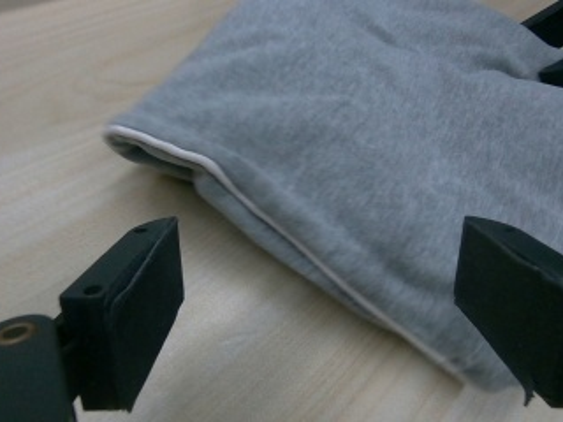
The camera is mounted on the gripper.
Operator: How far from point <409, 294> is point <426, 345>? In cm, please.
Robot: About 2.1cm apart.
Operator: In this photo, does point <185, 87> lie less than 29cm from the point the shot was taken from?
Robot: Yes
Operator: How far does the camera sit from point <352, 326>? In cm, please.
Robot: It's about 14.2cm away.
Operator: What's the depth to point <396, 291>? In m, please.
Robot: I'd estimate 0.139m.
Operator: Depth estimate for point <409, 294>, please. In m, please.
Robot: Maybe 0.133m.
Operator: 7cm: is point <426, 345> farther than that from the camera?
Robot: Yes
